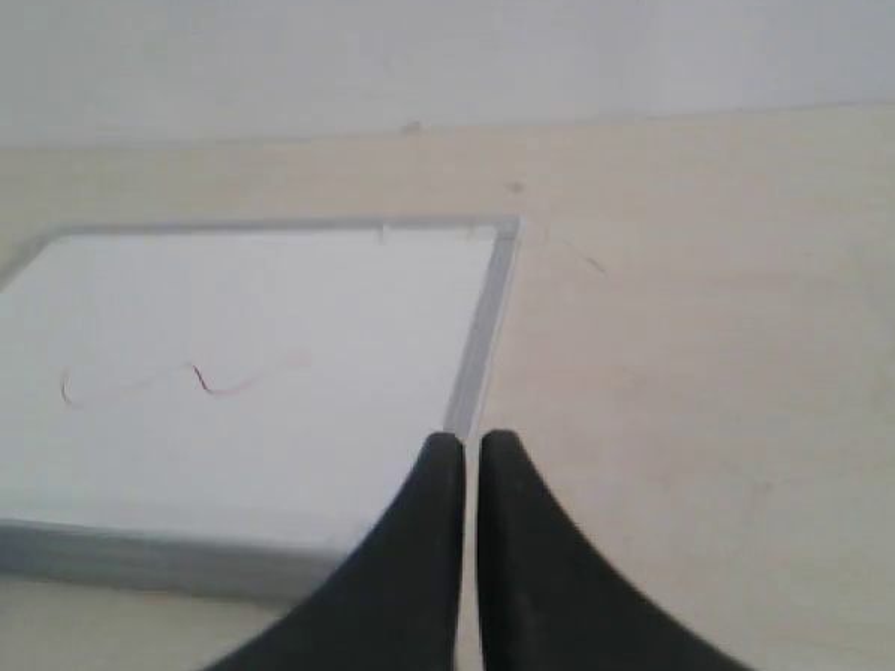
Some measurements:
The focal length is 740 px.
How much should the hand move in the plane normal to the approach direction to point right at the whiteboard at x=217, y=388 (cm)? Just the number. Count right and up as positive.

[-15.0, -13.8]

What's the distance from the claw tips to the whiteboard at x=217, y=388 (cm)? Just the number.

35.6

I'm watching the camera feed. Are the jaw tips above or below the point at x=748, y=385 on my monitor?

below

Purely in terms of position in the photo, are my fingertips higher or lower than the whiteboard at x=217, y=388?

lower

